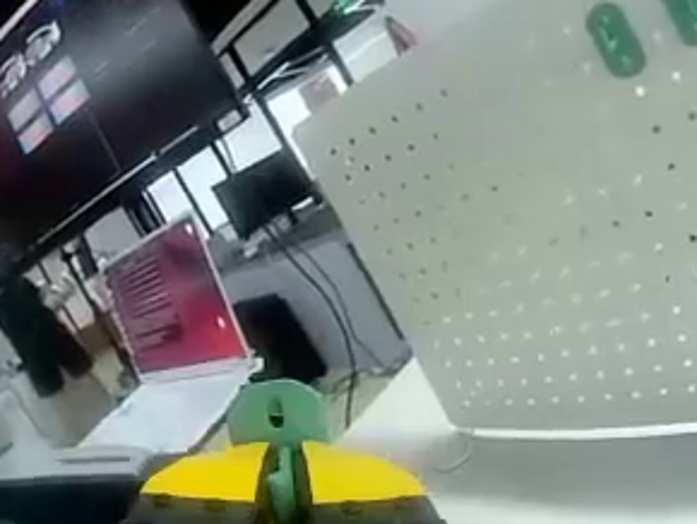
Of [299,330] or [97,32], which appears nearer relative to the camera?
[97,32]

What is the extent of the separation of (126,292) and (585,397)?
76.8 cm

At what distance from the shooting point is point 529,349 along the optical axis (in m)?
0.42

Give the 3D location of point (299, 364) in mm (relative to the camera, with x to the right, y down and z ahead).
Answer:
(-249, 541, 2639)

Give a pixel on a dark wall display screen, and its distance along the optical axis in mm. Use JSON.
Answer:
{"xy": [78, 109], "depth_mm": 616}

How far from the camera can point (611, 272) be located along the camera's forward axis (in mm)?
335

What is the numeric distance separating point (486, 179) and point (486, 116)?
4.8 centimetres

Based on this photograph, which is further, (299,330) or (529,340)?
(299,330)

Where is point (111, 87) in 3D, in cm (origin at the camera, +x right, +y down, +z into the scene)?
(-31.5, -23.2, 59.9)

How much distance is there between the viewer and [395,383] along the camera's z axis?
2.375 feet

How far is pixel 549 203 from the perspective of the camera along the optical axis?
34.0 cm

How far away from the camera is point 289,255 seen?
256.4cm

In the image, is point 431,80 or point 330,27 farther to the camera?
point 330,27

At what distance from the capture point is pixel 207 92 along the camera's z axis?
582 millimetres

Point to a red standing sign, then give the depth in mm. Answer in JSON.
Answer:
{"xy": [174, 301], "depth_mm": 782}

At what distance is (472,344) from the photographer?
1.505 ft

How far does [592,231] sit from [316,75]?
13.699ft

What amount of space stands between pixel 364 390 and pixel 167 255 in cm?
185.9

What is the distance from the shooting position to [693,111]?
24.4cm
